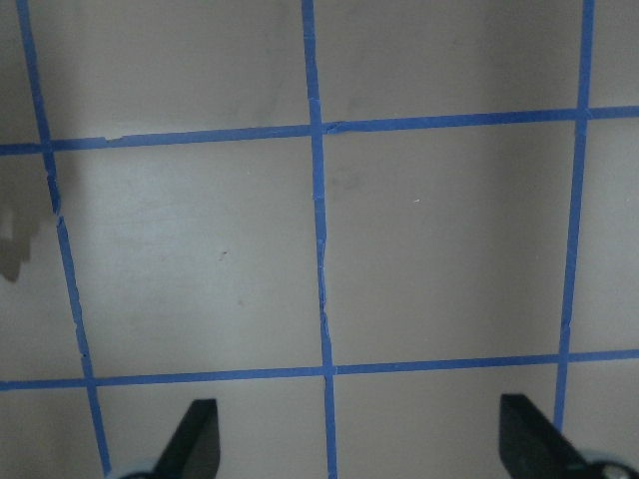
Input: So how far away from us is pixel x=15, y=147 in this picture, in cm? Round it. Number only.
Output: 42
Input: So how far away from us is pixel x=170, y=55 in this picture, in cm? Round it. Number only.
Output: 40
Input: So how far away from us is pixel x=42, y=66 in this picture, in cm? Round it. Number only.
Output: 40
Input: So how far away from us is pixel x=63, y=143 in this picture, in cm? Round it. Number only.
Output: 42
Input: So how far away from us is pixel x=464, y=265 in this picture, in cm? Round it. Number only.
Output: 45
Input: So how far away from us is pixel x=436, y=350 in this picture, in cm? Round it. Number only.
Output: 47
